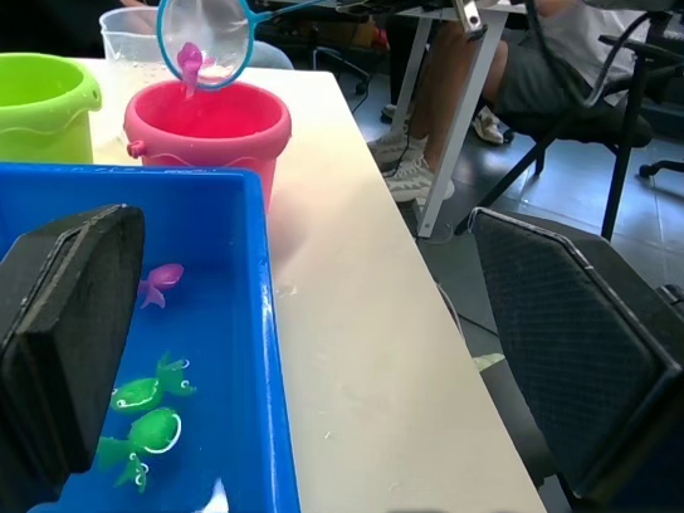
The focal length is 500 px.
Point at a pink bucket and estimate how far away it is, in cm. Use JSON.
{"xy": [235, 126], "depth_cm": 38.2}
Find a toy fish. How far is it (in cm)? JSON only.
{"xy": [154, 434], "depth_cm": 20.7}
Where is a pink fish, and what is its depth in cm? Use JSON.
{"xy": [162, 277], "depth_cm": 30.2}
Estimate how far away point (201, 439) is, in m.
0.227
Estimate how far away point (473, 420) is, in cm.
27.1
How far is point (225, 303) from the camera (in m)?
0.301
